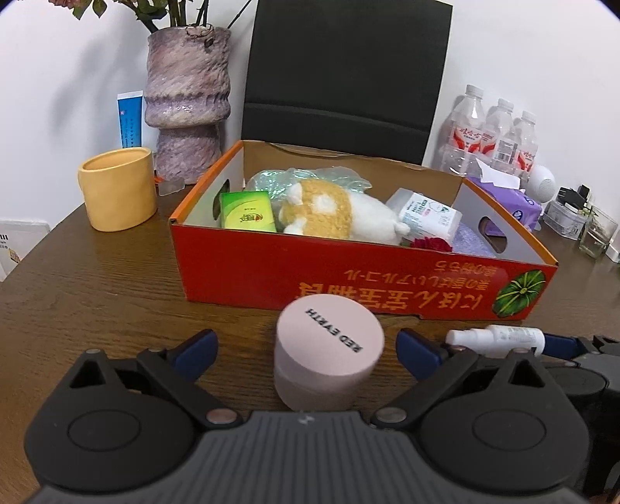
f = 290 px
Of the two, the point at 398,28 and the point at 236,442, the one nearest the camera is the point at 236,442.
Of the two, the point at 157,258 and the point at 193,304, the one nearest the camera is the point at 193,304.
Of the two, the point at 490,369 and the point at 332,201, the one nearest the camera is the point at 490,369.
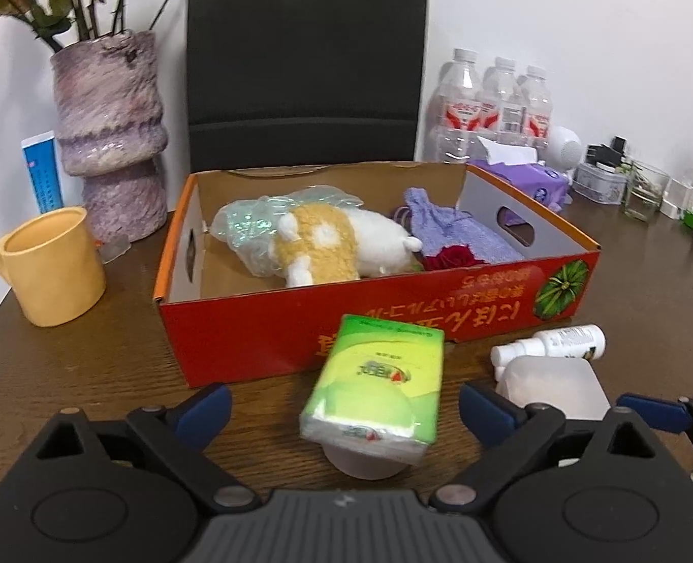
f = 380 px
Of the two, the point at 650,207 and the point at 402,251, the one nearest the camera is the point at 402,251.
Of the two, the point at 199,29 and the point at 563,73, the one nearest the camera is the point at 199,29.
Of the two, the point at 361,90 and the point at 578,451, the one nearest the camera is the point at 578,451.
